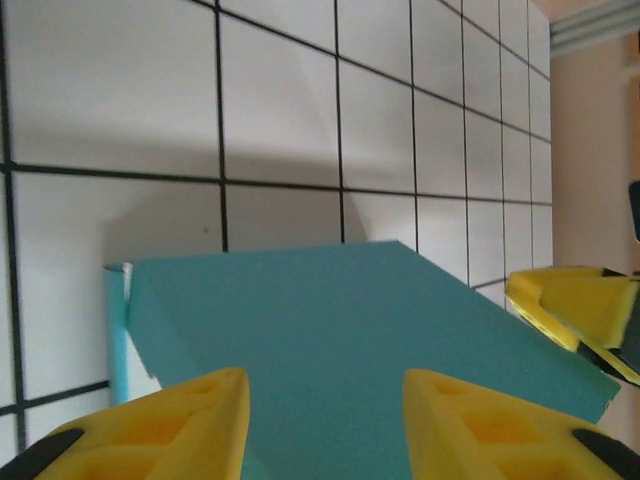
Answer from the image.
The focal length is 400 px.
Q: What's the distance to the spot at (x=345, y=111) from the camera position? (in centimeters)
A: That's 30.1 cm.
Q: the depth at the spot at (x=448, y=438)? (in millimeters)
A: It's roughly 62 mm from the lens.
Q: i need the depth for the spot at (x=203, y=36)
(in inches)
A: Approximately 8.7 in.
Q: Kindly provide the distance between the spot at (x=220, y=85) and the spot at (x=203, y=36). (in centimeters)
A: About 2.7 cm, straight-line.
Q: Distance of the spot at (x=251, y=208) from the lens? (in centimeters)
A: Approximately 24.4 cm.
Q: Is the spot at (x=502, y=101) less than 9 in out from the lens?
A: Nope.
